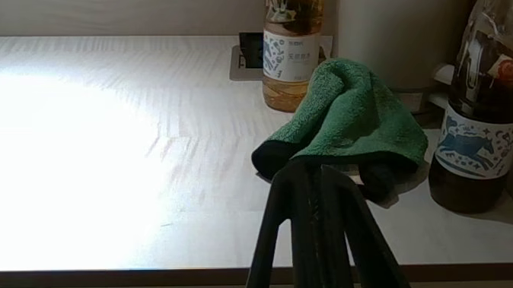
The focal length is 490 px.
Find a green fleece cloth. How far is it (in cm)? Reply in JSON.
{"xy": [352, 127], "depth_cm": 43.8}
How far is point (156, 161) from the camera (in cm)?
49.2
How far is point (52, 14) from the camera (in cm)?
74.5
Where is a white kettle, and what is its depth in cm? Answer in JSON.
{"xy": [406, 5], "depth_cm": 47.6}
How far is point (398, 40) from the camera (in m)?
0.495
